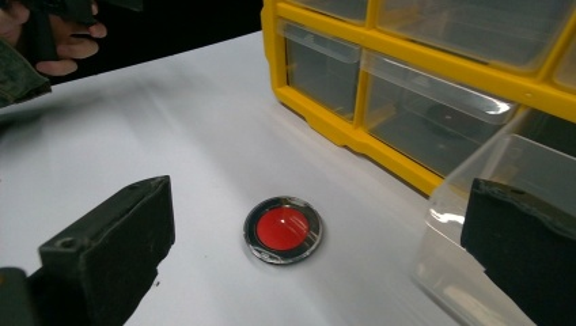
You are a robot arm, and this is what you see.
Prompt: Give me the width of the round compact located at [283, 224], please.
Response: For the round compact located at [283, 224], the width is 0.061 m.

